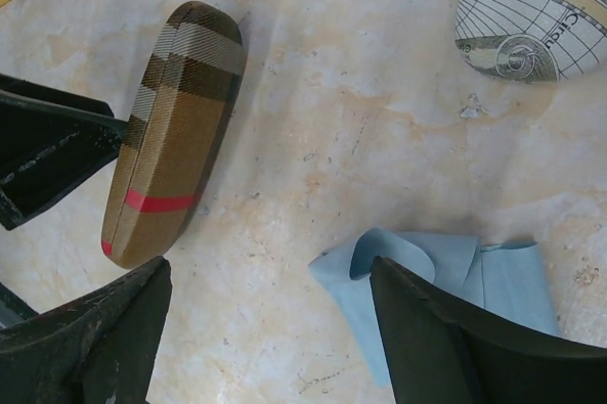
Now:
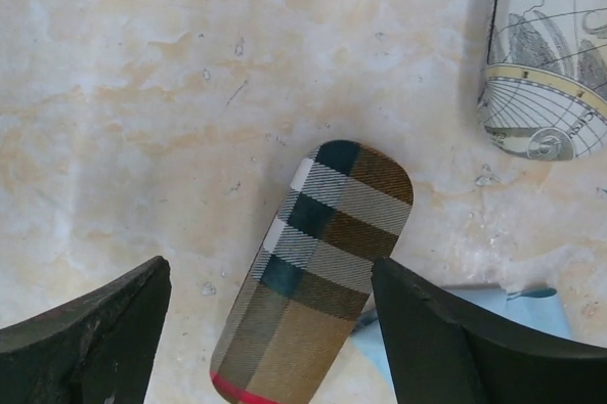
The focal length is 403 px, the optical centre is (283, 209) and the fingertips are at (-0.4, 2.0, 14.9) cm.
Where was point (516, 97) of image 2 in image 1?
[480, 0]
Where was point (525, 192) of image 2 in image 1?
[518, 128]
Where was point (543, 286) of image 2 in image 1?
[527, 240]
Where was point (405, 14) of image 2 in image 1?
out of view
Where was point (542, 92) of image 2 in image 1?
out of view
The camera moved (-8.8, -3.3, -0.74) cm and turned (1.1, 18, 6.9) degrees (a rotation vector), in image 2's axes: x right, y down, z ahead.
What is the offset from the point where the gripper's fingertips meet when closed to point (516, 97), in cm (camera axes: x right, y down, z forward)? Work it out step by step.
In image 1: (480, 0)
Lens distortion: small
Without the rotation = (480, 0) rotated by (-1.1, -18, -6.9) degrees = (316, 14)
Shift in x = 316 − 516 = -200 px
Pixels from centre = 316 − 283 = 33 px
Depth = (focal length × move right − pixels from centre × move ahead) ÷ shift = (403 × (-8.8) − 33 × (-0.74)) ÷ (-200) = (-3546.4 − (-24.42)) ÷ (-200) = -3521.98 ÷ (-200) = 17.6 cm
Right of the camera ≈ 10.3 cm
Down from the camera ≈ -5.0 cm
Offset = (right, down, depth) − fingertips = (10.3, -5.0, 17.6) − (-0.4, 2.0, 14.9) = (10.7, -7.0, 2.7) cm
Is that point where the fingertips would close? no
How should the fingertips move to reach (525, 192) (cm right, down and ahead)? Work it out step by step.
In image 1: (518, 128)
Lens distortion: small
Without the rotation = (518, 128) rotated by (-1.1, -18, -6.9) degrees = (361, 127)
Shift in x = 361 − 525 = -164 px
Pixels from centre = 361 − 283 = 78 px
Depth = (focal length × move right − pixels from centre × move ahead) ÷ shift = (403 × (-8.8) − 78 × (-0.74)) ÷ (-164) = (-3546.4 − (-57.72)) ÷ (-164) = -3488.68 ÷ (-164) = 21.3 cm
Right of the camera ≈ 13.0 cm
Down from the camera ≈ -0.9 cm
Offset = (right, down, depth) − fingertips = (13.0, -0.9, 21.3) − (-0.4, 2.0, 14.9) = (13.4, -2.9, 6.4) cm
Is that point where the fingertips would close? no
